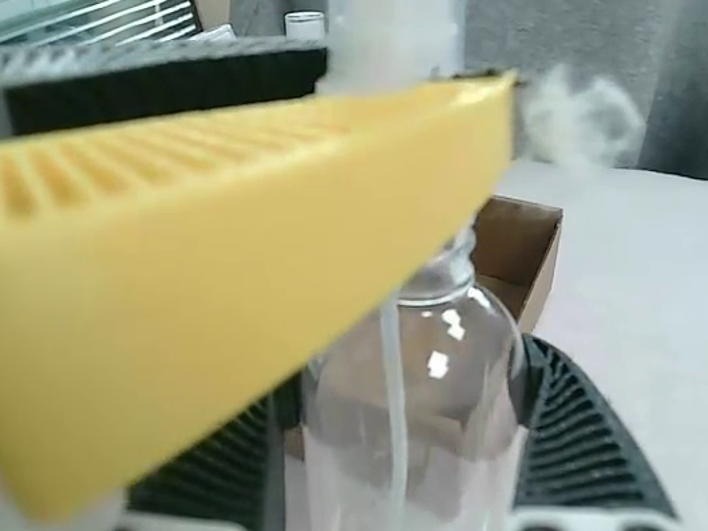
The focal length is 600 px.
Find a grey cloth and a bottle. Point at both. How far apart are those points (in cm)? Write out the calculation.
Grey cloth: at (701, 20), depth ≈ 43.5 cm
Bottle: at (461, 340), depth ≈ 11.0 cm
Difference in the image plane ≈ 27.4 cm
Depth difference = 43.5 - 11.0 = 32.5 cm
Total distance = √(difference in the image plane² + depth difference²) = √(27.4² + 32.5²) = 42.5 cm
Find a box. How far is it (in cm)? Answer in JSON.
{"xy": [514, 257], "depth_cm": 33.8}
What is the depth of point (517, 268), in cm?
34.1
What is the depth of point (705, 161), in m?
0.50
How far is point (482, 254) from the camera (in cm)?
34.6
